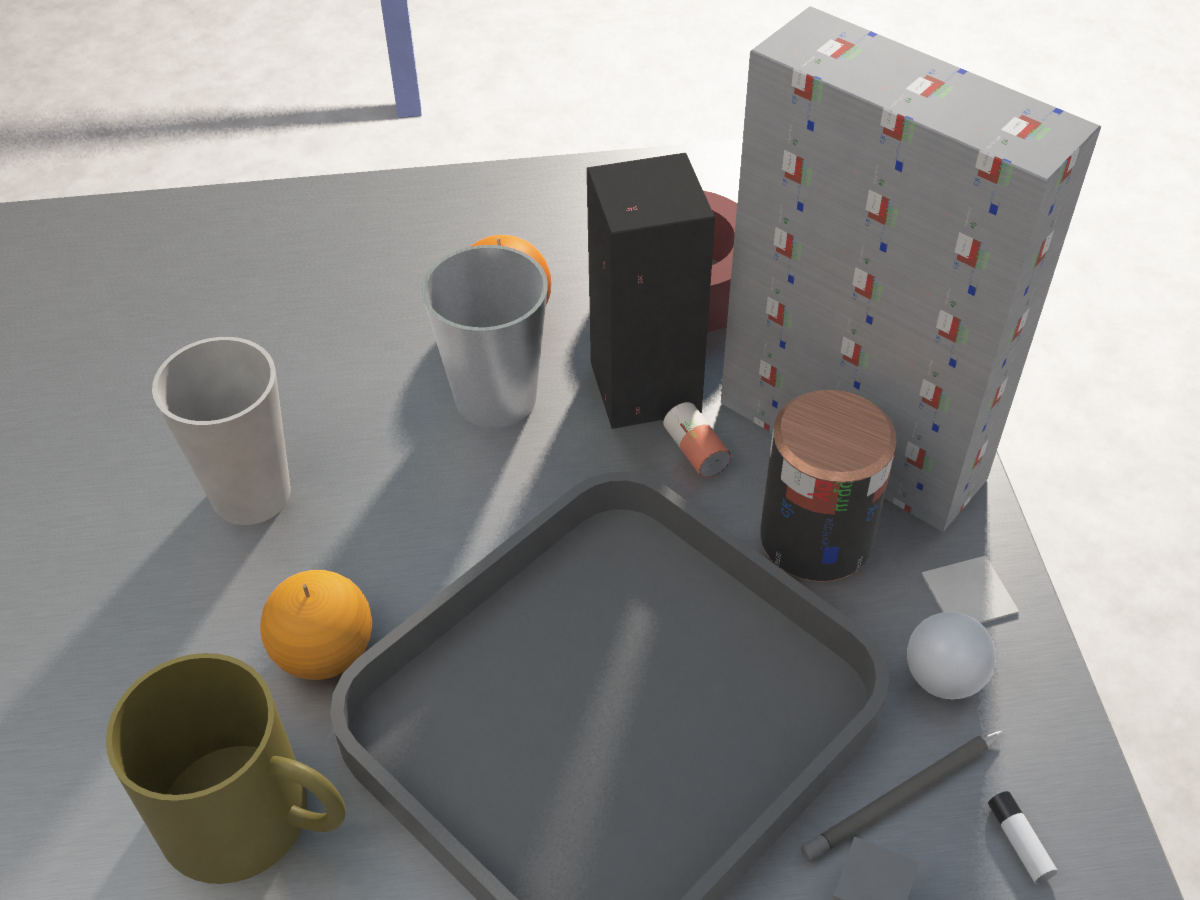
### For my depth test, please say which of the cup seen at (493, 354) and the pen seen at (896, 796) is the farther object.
cup

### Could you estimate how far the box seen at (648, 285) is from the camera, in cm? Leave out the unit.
87.3

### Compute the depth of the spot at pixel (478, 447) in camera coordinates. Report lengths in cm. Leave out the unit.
96.1

